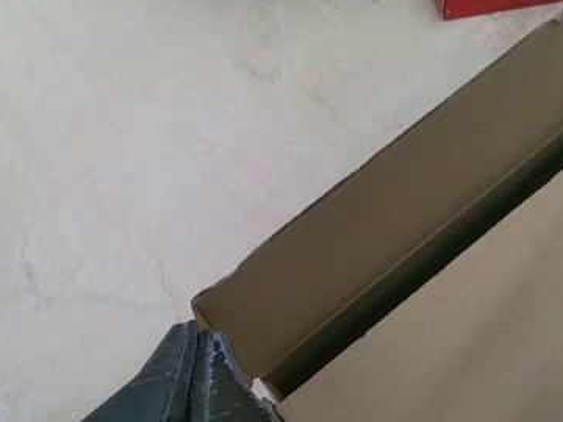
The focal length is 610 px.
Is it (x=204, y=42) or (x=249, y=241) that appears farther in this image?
(x=204, y=42)

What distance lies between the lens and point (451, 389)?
0.185 meters

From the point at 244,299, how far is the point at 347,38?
1.174 ft

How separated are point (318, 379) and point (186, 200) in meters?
0.261

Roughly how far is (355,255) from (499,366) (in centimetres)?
5.7

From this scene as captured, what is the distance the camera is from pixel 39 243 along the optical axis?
1.375 ft

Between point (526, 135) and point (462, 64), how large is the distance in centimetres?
27.4

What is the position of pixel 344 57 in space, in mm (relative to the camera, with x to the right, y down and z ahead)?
(46, -115, 466)

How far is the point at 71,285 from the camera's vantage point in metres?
0.404

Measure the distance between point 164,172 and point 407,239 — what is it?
0.276m

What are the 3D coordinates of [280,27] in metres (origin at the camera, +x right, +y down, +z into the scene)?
(-0.001, -0.143, 0.483)

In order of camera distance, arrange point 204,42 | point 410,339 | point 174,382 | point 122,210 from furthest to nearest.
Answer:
point 204,42 > point 122,210 > point 410,339 > point 174,382

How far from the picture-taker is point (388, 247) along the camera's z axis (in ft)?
0.614

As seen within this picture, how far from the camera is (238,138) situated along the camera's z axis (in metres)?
0.443

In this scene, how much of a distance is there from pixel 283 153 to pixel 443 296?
10.08 inches

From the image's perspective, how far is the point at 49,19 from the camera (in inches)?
19.97

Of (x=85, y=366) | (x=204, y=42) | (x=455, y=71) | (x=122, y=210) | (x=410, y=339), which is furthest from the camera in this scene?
(x=204, y=42)

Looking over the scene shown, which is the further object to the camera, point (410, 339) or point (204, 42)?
point (204, 42)

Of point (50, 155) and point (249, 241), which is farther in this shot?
point (50, 155)

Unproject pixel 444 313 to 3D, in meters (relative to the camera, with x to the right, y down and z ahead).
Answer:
(0.050, 0.032, 0.191)

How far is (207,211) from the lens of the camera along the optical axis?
1.379ft

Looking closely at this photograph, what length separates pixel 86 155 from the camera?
1.465 ft

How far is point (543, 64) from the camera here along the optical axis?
7.69 inches
